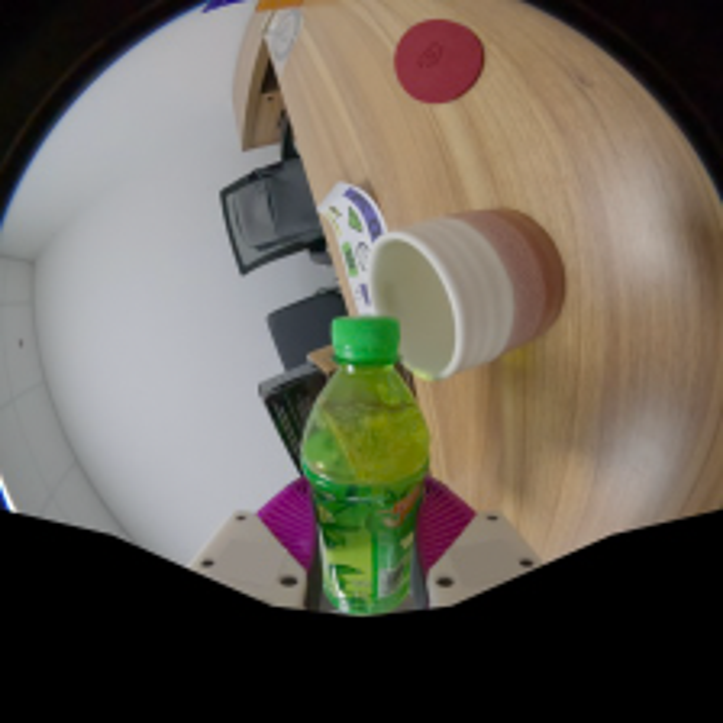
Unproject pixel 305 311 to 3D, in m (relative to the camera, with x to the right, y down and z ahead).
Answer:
(-0.253, -0.211, 1.197)

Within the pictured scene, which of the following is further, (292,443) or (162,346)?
(162,346)

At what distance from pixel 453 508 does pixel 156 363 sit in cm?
160.8

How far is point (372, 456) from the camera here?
0.097 meters

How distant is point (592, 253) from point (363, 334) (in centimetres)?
11.8

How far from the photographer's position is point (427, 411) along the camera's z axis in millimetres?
324

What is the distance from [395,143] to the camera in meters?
0.179

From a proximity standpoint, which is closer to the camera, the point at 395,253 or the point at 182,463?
the point at 395,253

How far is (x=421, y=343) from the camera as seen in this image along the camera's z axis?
14.7 centimetres

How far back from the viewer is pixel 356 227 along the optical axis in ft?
0.999

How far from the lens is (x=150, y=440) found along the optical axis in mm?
1247

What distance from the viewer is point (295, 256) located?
1.422m

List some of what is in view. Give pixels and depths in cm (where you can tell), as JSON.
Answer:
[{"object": "white paper cup", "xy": [463, 285], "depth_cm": 9.5}, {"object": "red round coaster", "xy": [440, 56]}, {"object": "black chair", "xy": [275, 221], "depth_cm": 87.3}, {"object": "green plastic bottle", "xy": [363, 447], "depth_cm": 9.8}, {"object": "wooden table", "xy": [598, 179]}, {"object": "pale floor", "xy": [130, 292], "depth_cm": 108.9}]

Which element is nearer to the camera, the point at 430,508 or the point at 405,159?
the point at 430,508

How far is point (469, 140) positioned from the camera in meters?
0.121

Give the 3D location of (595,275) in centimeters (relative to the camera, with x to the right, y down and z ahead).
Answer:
(11.2, -4.1, 9.5)

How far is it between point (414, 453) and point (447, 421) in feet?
0.666

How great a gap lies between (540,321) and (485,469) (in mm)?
186
